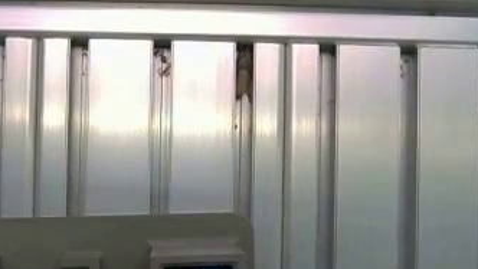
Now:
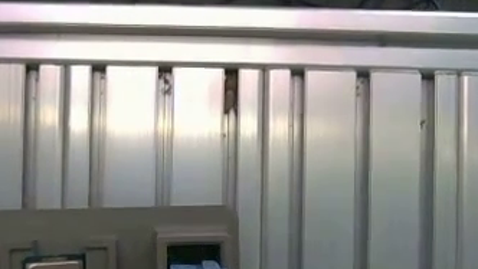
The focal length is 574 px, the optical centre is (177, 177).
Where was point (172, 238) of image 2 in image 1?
[170, 257]
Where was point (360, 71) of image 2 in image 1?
[405, 46]
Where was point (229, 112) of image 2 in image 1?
[242, 98]
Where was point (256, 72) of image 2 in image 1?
[277, 47]
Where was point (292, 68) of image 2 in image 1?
[321, 42]
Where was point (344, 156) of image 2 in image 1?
[386, 151]
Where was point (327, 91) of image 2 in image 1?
[364, 71]
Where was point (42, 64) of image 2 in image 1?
[9, 37]
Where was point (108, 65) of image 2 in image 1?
[91, 38]
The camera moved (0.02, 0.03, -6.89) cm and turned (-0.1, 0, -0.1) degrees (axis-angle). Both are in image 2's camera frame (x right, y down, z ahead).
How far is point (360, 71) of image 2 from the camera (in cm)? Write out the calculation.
In image 1: (405, 46)
Lens distortion: small
With the camera's turn undone = (405, 46) rotated by (0.1, 0, 0.1) degrees = (405, 45)
Disparity in x = 405 − 360 = 45 px
Pixels from centre = 405 − 177 = 228 px
Depth = (focal length × move right − pixels from centre × move ahead) ÷ disparity = (574 × 0.02 − 228 × (-6.89)) ÷ 45 = (11.48 − (-1570.92)) ÷ 45 = 1582.4 ÷ 45 = 35.2 cm
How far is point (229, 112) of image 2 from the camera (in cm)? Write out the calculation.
In image 1: (242, 98)
Lens distortion: small
With the camera's turn undone = (242, 98) rotated by (0.1, 0, 0.1) degrees = (242, 97)
Disparity in y = 97 − 112 = -15 px
Pixels from centre = 97 − 177 = -80 px
Depth = (focal length × move down − pixels from centre × move ahead) ÷ disparity = (574 × 0.03 − (-80) × (-6.89)) ÷ (-15) = (17.22 − 551.2) ÷ (-15) = -533.98 ÷ (-15) = 35.6 cm
